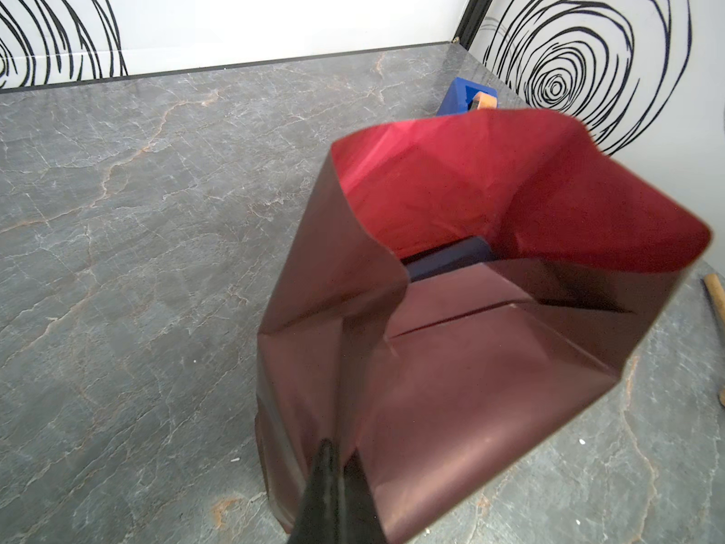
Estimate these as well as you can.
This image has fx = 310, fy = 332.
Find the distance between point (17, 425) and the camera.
17.4 centimeters
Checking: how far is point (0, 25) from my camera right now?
28.9 centimeters
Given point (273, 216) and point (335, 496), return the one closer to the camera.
point (335, 496)
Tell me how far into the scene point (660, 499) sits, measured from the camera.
26.7 centimeters
